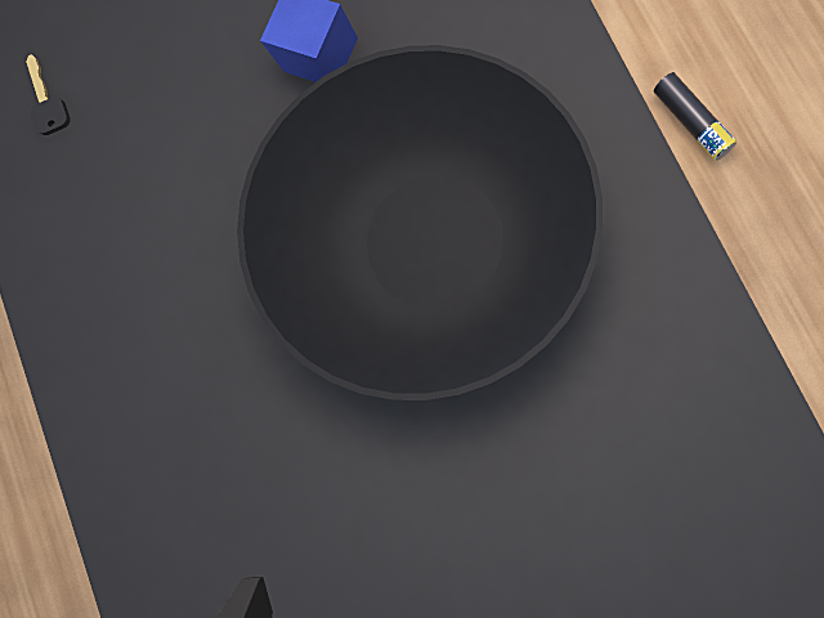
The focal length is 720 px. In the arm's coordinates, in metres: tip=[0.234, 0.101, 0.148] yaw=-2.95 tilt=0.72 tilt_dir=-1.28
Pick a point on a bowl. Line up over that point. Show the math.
Bowl: at (420, 223)
Spot straight below the gripper: (570, 492)
Gap right in the image ~ -0.072 m
Gap up in the image ~ 0.138 m
Image right, in the arm's axes = (cos(yaw), sin(yaw)) = (cos(-2.95), sin(-2.95)) = (-0.982, -0.190)
Image up, in the arm's axes = (-sin(yaw), cos(yaw)) = (0.190, -0.982)
Move = gap right * image right + gap up * image up = -0.072 * (-0.982, -0.190) + 0.138 * (0.190, -0.982) = (0.097, -0.122) m
New position = tip + move = (0.234, 0.101) + (0.097, -0.122) = (0.331, -0.021) m
Length of the move = sqrt(0.097**2 + (-0.122)**2) = 0.156 m
Already lined up (within 0.02 m)? 0.156 >= 0.02, so no
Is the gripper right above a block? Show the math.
Block: at (309, 37)
Spot straight below the gripper: (570, 492)
Gap right in the image ~ -0.123 m
Gap up in the image ~ 0.231 m
Image right, in the arm's axes = (cos(yaw), sin(yaw)) = (cos(-2.95), sin(-2.95)) = (-0.982, -0.190)
Image up, in the arm's axes = (-sin(yaw), cos(yaw)) = (0.190, -0.982)
Move = gap right * image right + gap up * image up = -0.123 * (-0.982, -0.190) + 0.231 * (0.190, -0.982) = (0.165, -0.203) m
New position = tip + move = (0.234, 0.101) + (0.165, -0.203) = (0.399, -0.102) m
Length of the move = sqrt(0.165**2 + (-0.203)**2) = 0.262 m
Lined up (within 0.02 m)? 0.262 >= 0.02, so no
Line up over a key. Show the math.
Key: at (45, 104)
Spot straight below the gripper: (570, 492)
Gap right in the image ~ -0.286 m
Gap up in the image ~ 0.218 m
Image right, in the arm's axes = (cos(yaw), sin(yaw)) = (cos(-2.95), sin(-2.95)) = (-0.982, -0.190)
Image up, in the arm's axes = (-sin(yaw), cos(yaw)) = (0.190, -0.982)
Move = gap right * image right + gap up * image up = -0.286 * (-0.982, -0.190) + 0.218 * (0.190, -0.982) = (0.322, -0.160) m
New position = tip + move = (0.234, 0.101) + (0.322, -0.160) = (0.556, -0.059) m
Length of the move = sqrt(0.322**2 + (-0.160)**2) = 0.360 m
Already lined up (within 0.02 m)? 0.360 >= 0.02, so no
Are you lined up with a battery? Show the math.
Battery: at (694, 116)
Spot straight below the gripper: (570, 492)
Gap right in the image ~ 0.072 m
Gap up in the image ~ 0.186 m
Image right, in the arm's axes = (cos(yaw), sin(yaw)) = (cos(-2.95), sin(-2.95)) = (-0.982, -0.190)
Image up, in the arm's axes = (-sin(yaw), cos(yaw)) = (0.190, -0.982)
Move = gap right * image right + gap up * image up = 0.072 * (-0.982, -0.190) + 0.186 * (0.190, -0.982) = (-0.035, -0.196) m
New position = tip + move = (0.234, 0.101) + (-0.035, -0.196) = (0.199, -0.095) m
Length of the move = sqrt((-0.035)**2 + (-0.196)**2) = 0.199 m
Lined up (within 0.02 m)? 0.199 >= 0.02, so no
